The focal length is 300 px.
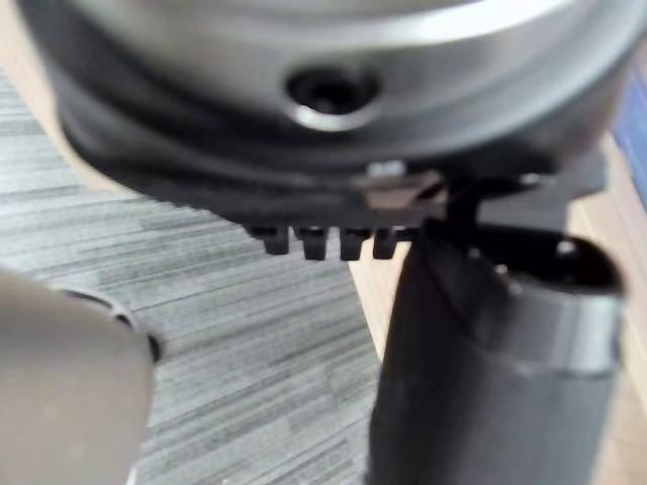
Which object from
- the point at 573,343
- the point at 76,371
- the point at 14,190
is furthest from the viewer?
the point at 14,190

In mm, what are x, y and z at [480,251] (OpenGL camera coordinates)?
(23, 2, -47)

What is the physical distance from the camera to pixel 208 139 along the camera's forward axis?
1.74 inches

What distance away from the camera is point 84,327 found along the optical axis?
12.4cm

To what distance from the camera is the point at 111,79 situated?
4.1cm

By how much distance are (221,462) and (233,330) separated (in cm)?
21.4

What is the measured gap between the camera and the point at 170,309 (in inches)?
20.49

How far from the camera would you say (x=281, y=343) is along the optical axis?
58.3 centimetres

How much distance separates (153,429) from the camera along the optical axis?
480mm

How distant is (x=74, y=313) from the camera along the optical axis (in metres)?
0.12

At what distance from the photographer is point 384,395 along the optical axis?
0.06 m

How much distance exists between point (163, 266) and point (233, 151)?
1.850 ft

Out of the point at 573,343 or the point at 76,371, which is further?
the point at 76,371

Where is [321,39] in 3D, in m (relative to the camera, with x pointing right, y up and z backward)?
(-0.002, 0.027, -0.036)

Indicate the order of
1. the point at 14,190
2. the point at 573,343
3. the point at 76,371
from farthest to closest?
1. the point at 14,190
2. the point at 76,371
3. the point at 573,343

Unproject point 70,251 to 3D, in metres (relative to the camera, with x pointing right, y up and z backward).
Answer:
(-0.428, 0.021, -0.483)

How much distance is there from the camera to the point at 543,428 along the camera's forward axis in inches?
1.44

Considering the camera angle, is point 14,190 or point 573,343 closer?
point 573,343

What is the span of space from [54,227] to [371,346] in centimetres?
60.9

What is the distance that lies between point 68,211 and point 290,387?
486mm

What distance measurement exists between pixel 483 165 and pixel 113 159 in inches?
2.37

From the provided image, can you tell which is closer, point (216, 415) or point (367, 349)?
point (216, 415)

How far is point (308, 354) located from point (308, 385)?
2.29 inches
